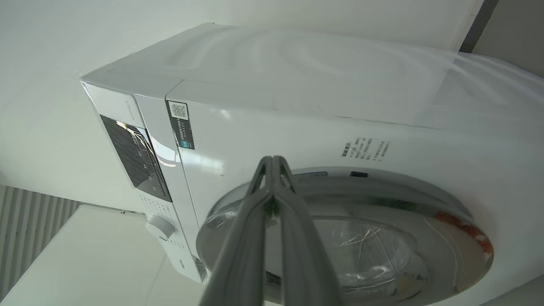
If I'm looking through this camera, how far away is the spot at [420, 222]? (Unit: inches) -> 9.6
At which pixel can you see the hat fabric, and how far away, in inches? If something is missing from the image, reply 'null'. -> null
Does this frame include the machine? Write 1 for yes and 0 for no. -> 1
